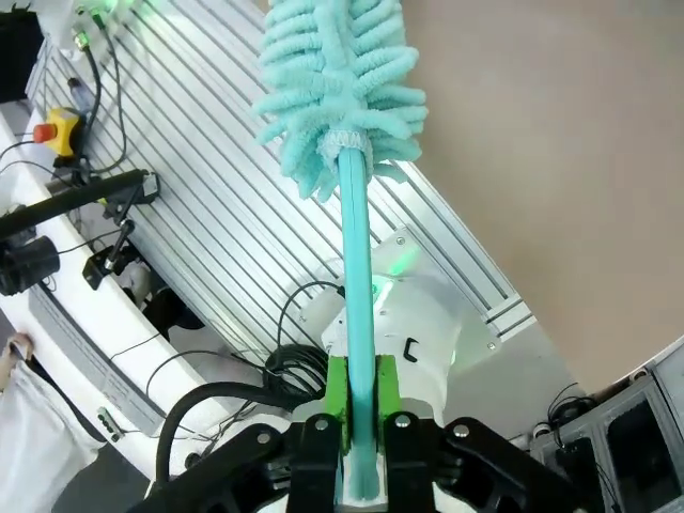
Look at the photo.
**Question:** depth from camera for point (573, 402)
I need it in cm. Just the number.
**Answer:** 122.4

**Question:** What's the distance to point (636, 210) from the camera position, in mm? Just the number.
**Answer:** 294

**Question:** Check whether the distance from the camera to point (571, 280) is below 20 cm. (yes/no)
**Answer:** No

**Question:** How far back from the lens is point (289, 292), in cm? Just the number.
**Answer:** 64.6

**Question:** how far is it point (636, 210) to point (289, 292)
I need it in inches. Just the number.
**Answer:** 20.4

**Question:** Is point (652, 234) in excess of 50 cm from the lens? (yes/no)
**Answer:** No

